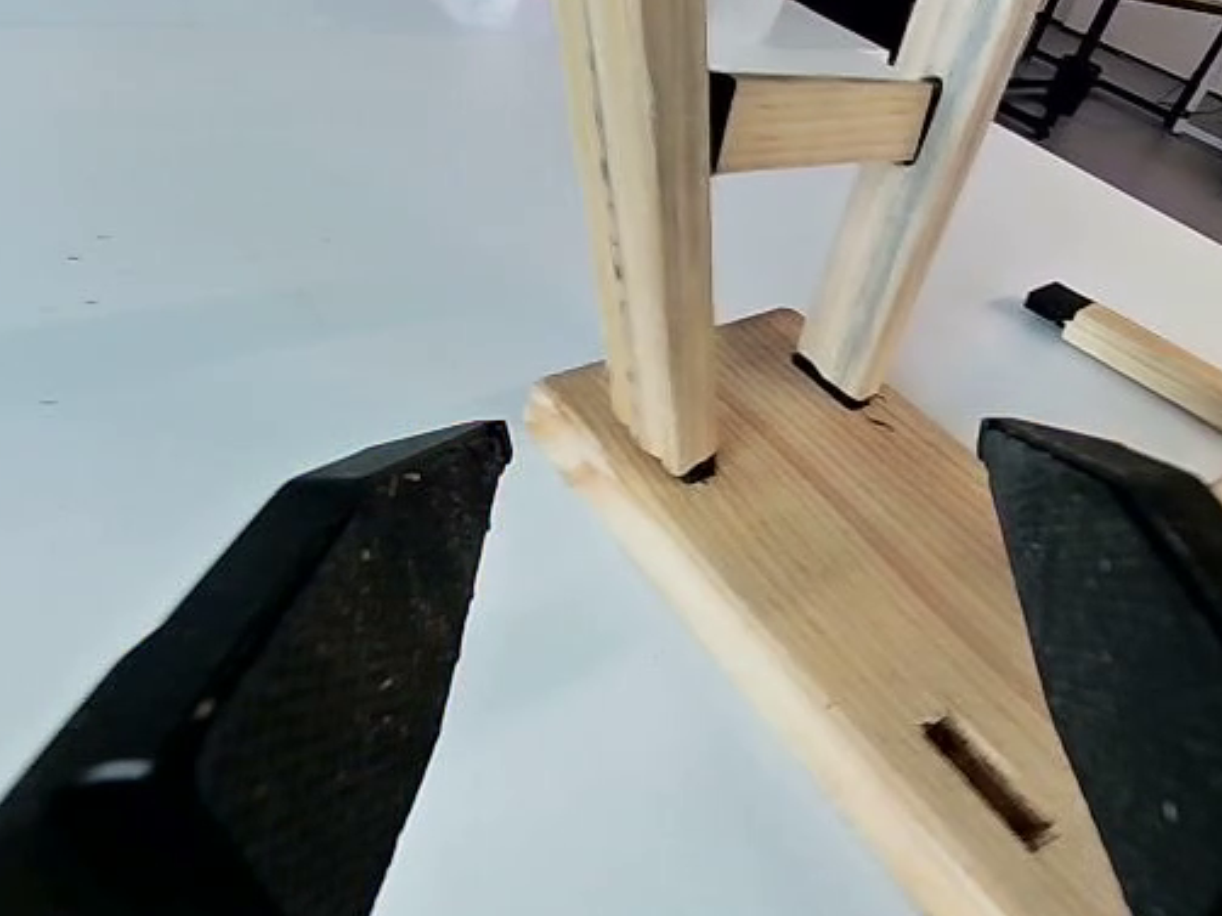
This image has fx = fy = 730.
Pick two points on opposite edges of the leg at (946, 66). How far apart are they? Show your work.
Actual size ≈ 3.5 cm
Edges: (903, 49), (1002, 89)
Apparent size = √((1002 − 903)² + (89 − 49)²) = 107 px
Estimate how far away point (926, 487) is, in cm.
27.2
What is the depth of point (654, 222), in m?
0.179
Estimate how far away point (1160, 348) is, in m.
0.416
